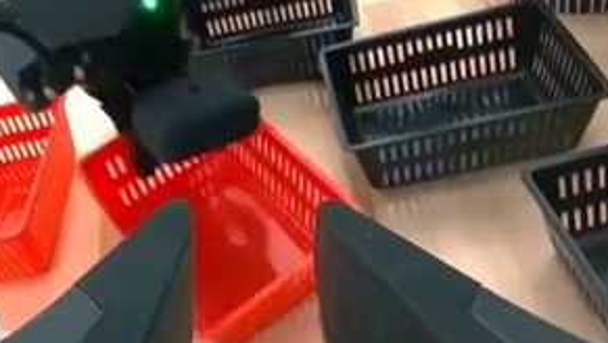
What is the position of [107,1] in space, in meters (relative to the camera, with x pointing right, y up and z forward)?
(-0.082, 0.071, 0.270)

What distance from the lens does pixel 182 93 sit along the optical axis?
34.2 cm

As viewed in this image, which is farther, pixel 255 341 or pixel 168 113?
pixel 255 341

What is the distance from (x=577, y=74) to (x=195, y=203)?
0.255 m

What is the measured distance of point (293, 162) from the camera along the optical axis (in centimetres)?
40.6

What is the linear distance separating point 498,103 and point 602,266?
0.143 metres

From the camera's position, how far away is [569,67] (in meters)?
0.448

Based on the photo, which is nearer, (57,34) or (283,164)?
(57,34)

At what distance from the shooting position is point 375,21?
59.2 cm

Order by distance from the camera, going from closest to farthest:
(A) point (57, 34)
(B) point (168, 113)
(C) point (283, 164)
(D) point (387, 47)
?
1. (A) point (57, 34)
2. (B) point (168, 113)
3. (C) point (283, 164)
4. (D) point (387, 47)

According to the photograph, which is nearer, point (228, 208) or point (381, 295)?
point (381, 295)

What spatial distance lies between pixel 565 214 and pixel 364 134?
0.148 m

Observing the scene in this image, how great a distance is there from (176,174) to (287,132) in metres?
0.097

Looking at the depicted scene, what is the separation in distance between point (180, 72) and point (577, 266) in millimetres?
215

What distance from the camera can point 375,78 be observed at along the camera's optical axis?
50.5cm

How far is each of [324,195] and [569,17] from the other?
276mm

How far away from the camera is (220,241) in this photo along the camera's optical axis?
0.442 metres

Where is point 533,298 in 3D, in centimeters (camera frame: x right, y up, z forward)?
(11.7, -6.5, 38.3)

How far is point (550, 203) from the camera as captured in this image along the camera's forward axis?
1.268ft

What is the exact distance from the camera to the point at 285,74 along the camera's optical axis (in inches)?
21.49

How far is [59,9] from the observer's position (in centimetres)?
27.5

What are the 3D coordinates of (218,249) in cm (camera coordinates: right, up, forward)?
(-5.6, -5.0, 43.8)

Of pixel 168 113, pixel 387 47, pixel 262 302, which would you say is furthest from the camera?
pixel 387 47
